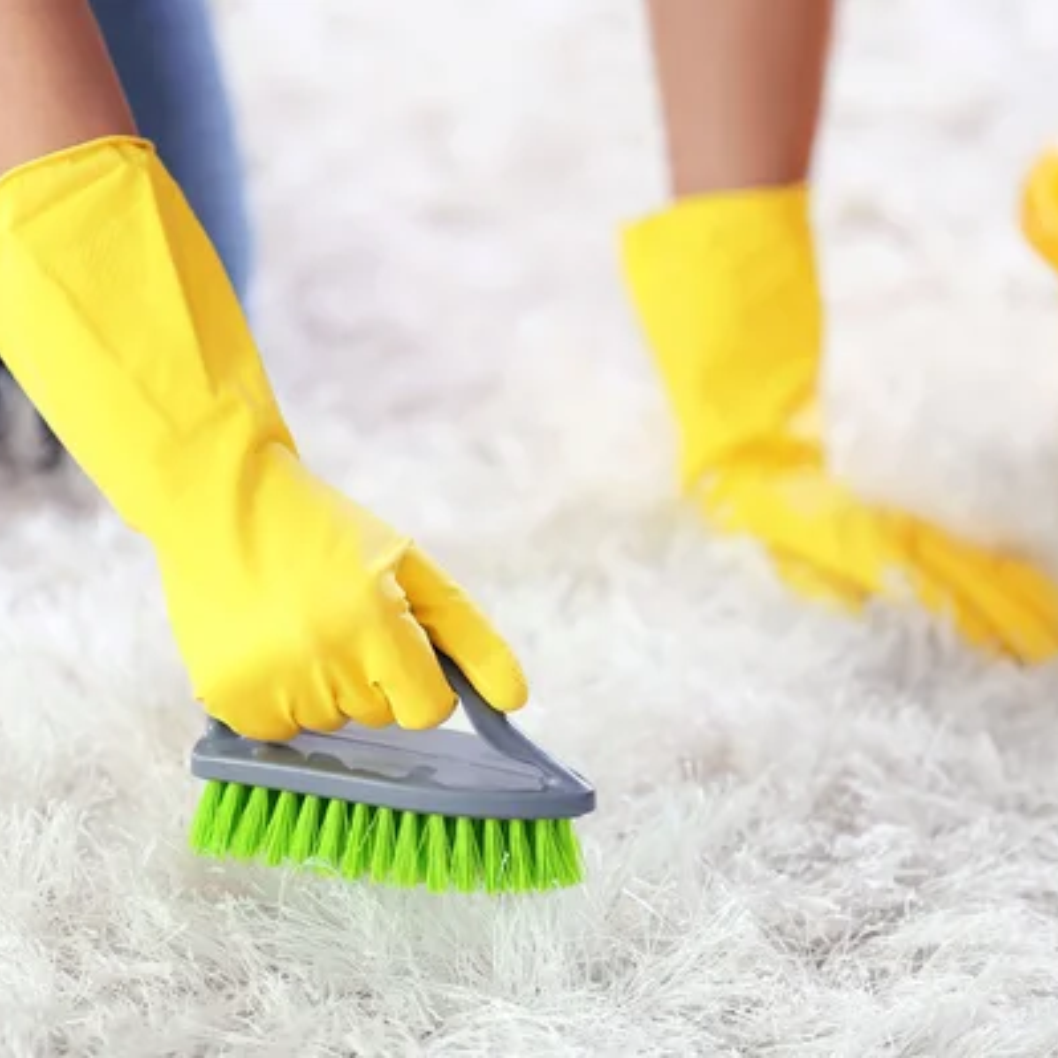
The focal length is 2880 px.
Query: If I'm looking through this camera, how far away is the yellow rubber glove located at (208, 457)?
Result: 108.5 centimetres.
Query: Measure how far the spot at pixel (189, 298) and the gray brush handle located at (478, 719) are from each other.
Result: 19.3 centimetres.
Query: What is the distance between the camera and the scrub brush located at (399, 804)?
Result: 107.0 centimetres.
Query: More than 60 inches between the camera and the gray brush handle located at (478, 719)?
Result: No.
